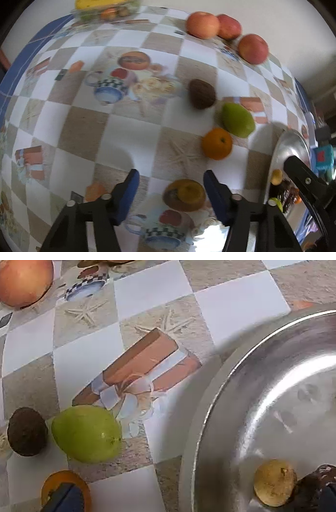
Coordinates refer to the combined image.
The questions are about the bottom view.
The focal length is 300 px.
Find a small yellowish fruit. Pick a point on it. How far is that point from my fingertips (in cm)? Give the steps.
Where the fingertips would meet: pixel (202, 485), depth ≈ 12.9 cm
Small yellowish fruit: pixel (275, 481), depth ≈ 15.9 cm
Forward = object depth − fingertip depth = 15.9 − 12.9 = 3.0 cm
Right of the fingertips ≈ 4.1 cm
Down from the fingertips ≈ 0.8 cm
Total distance = √(forward² + right² + down²) = √(3.0² + 4.1² + 0.8²) = 5.1 cm
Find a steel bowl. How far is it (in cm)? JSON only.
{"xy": [298, 340], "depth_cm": 19.0}
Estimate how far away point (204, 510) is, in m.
0.155
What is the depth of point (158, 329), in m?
0.231
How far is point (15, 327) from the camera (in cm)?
27.7
